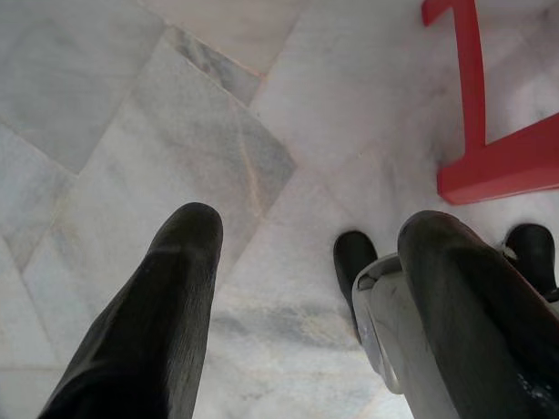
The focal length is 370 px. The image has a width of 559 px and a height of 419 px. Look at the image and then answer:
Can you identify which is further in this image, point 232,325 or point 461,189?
point 232,325

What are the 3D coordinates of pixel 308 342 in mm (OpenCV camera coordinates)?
(53, 244, 668)

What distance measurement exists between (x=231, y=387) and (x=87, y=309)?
0.33m

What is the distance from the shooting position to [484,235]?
615 millimetres

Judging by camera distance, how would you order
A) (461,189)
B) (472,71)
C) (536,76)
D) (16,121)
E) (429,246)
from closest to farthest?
(429,246)
(472,71)
(461,189)
(536,76)
(16,121)

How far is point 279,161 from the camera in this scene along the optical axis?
66.4 cm

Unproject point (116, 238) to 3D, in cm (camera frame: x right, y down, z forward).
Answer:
(-31.8, 5.6, 71.4)

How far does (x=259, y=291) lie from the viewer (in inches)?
26.68

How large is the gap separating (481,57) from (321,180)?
30.3cm

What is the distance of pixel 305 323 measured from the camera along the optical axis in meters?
0.67

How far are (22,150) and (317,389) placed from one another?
74.5 centimetres

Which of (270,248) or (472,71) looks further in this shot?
(270,248)

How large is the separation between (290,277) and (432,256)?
59.7cm

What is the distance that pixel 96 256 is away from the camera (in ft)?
2.37

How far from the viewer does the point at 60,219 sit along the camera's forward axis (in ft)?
2.40

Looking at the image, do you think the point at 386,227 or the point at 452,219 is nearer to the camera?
the point at 452,219

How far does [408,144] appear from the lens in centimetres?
62.7

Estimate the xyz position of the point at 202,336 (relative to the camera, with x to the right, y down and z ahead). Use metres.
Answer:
(-0.018, 0.029, 0.083)

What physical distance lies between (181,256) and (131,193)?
68.8cm

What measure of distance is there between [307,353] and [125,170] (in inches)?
19.35

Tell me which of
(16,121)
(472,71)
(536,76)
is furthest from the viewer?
(16,121)

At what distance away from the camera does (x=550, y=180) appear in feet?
1.25

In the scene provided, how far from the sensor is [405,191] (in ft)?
2.07
